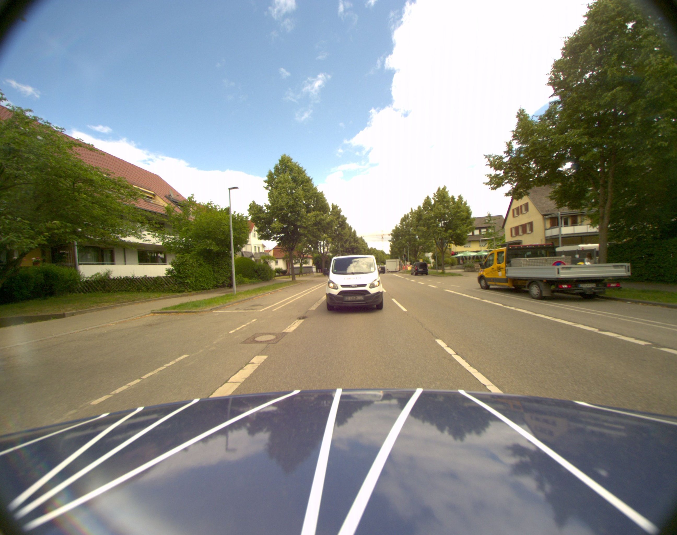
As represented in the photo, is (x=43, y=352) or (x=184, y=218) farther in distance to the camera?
(x=184, y=218)

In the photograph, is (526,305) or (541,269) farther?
(541,269)

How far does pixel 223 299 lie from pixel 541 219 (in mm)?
34319

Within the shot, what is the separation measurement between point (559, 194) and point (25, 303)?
86.9 feet

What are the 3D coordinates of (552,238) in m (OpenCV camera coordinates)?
(23.51, -3.48, 26.27)

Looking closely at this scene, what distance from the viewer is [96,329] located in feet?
23.7

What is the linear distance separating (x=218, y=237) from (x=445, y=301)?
13.2 meters

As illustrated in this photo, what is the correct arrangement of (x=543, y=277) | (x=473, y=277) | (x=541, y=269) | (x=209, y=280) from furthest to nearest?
(x=473, y=277) > (x=209, y=280) > (x=541, y=269) > (x=543, y=277)

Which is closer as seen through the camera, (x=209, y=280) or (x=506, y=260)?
(x=506, y=260)

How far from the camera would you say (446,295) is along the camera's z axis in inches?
489

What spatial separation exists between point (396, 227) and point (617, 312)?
4084 cm

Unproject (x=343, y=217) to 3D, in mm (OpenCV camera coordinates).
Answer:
(556, -8862, 39843)

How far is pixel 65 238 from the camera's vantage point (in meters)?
7.66

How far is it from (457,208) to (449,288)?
47.8 ft

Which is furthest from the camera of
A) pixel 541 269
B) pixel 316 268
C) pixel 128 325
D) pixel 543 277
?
pixel 316 268

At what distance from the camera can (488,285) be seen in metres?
12.5

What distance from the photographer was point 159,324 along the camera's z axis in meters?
7.78

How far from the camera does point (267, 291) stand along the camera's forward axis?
1621 centimetres

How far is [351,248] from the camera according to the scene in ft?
218

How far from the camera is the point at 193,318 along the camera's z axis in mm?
8473

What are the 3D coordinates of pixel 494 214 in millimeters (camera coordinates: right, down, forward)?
(31946, -11560, 49213)

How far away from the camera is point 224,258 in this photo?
683 inches

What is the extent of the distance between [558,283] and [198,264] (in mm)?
17446
